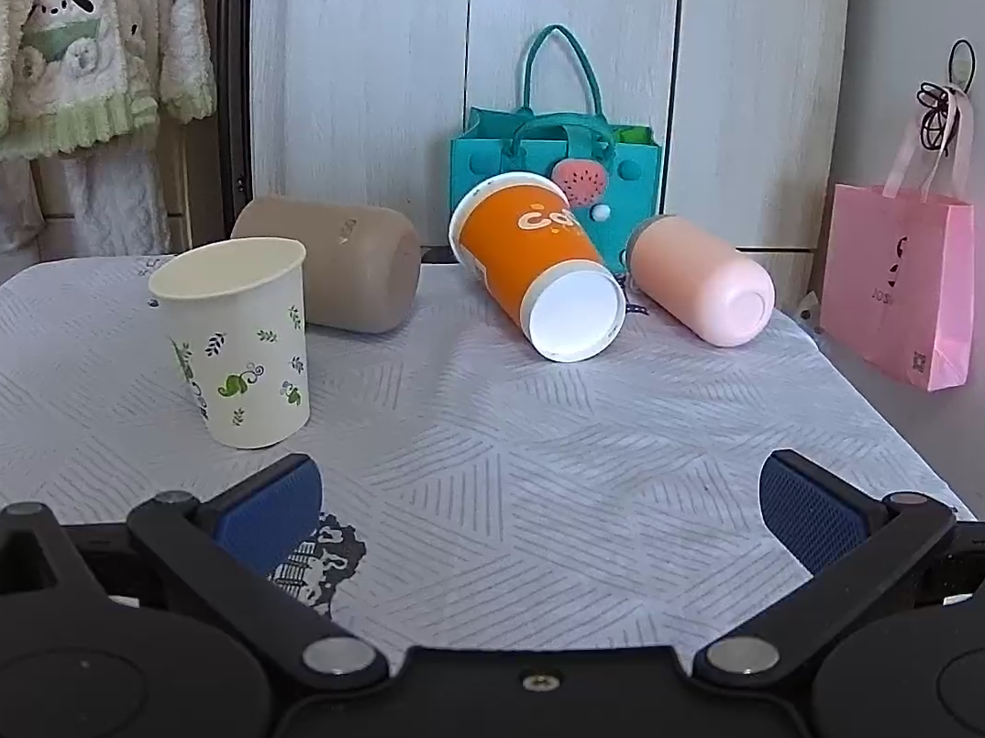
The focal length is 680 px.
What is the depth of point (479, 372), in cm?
36.3
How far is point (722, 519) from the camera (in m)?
0.262
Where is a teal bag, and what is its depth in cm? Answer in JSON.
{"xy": [522, 138], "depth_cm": 89.4}
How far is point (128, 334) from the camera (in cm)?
36.7
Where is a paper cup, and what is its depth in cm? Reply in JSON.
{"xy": [232, 304], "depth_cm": 24.7}
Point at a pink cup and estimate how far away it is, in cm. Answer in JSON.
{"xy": [695, 275], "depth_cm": 41.3}
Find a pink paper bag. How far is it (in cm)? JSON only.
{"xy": [899, 250], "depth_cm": 90.9}
